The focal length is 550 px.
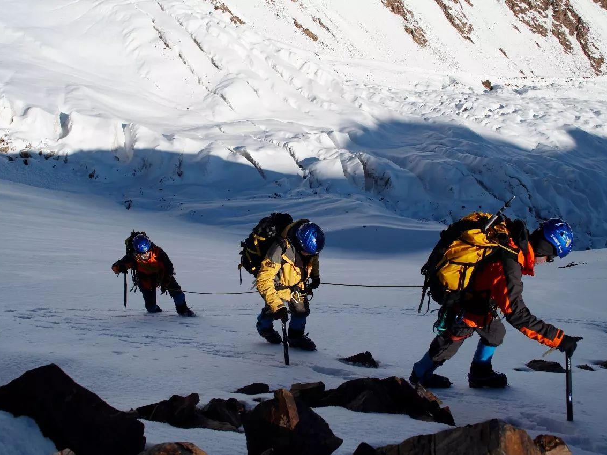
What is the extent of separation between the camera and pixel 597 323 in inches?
240

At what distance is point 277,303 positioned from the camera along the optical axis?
4337 mm

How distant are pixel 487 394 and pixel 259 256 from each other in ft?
6.82

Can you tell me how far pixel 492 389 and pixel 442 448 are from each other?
6.62 ft

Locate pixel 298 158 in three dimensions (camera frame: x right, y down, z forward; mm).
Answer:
(-186, -2587, 20485)

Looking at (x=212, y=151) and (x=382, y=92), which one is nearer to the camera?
(x=212, y=151)

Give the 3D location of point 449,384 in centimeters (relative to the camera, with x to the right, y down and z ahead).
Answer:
(107, 114, 400)

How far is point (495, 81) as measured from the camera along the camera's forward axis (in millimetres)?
38612

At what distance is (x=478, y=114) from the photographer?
2906 cm

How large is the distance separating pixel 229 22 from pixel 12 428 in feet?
96.7

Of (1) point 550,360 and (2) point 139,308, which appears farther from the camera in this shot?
(2) point 139,308

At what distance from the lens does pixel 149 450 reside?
75.4 inches

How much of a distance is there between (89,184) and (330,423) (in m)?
17.4

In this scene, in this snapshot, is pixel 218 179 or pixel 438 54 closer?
pixel 218 179

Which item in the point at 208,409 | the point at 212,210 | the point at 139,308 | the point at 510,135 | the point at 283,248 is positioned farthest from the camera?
the point at 510,135

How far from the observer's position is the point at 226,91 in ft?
80.4

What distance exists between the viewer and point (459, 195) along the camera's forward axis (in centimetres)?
2076

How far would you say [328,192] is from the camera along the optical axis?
62.3 ft

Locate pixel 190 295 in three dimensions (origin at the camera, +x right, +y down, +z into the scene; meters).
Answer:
(-1.62, 0.97, 7.79)

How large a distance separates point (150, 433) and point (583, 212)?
900 inches

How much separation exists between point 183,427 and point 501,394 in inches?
87.7

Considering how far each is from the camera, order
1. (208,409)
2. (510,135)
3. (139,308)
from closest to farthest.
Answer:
(208,409), (139,308), (510,135)

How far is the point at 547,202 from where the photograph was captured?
2201cm
